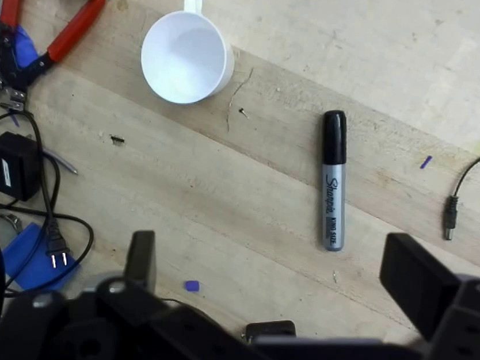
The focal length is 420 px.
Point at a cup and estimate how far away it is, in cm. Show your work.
Position in the image: (185, 58)
Edges: (162, 17), (207, 97)
Size in the image = √((207 − 162)² + (97 − 17)²) = 92 px
True size ≈ 7.4 cm
Distance from the camera = focal length × true size / size in the image = 420 × 7.4 / 92 = 33.8 cm
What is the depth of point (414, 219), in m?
0.415
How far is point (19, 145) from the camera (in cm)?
45.2
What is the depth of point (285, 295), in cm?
46.6
